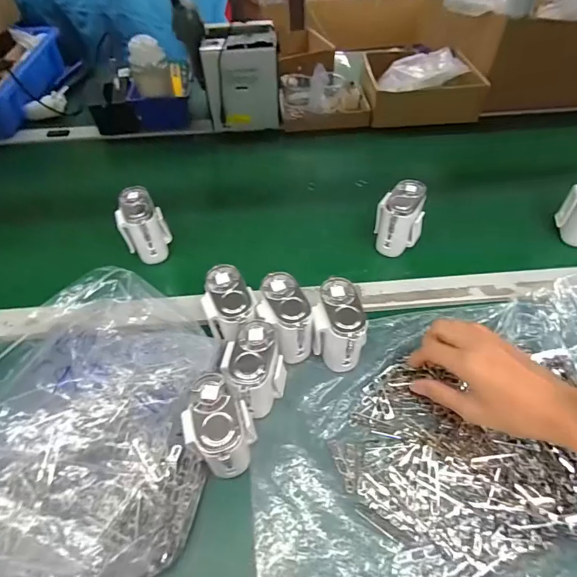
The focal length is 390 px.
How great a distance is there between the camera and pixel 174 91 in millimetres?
756

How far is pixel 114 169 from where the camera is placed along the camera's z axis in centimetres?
81.1

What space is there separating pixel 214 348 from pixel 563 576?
35.3 centimetres

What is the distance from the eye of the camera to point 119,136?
75.4 cm

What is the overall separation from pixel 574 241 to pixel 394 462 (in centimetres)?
41.1

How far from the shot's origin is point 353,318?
1.220ft

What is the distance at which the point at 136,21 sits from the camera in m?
1.087

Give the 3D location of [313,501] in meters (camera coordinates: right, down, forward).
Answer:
(0.022, 0.188, 0.344)

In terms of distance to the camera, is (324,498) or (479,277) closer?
(324,498)

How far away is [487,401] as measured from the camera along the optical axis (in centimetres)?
32.5

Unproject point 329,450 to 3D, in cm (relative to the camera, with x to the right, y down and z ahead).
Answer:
(3.9, 15.5, 37.3)

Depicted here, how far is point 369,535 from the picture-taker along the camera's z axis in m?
0.328

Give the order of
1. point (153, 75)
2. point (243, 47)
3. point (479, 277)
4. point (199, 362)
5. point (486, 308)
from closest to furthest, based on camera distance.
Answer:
point (199, 362)
point (486, 308)
point (479, 277)
point (243, 47)
point (153, 75)

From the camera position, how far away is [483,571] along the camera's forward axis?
0.311 m

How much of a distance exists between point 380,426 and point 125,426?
0.799 feet

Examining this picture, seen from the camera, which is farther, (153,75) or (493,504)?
(153,75)

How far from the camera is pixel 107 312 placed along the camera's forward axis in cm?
46.4

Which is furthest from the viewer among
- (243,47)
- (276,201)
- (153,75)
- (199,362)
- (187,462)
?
(276,201)

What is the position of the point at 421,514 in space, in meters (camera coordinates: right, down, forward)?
(0.115, 0.195, 0.337)

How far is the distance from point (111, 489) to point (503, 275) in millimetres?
499

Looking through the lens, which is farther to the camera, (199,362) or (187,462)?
(199,362)

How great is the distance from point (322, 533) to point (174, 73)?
0.815 metres

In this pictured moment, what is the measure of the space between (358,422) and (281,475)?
0.091m
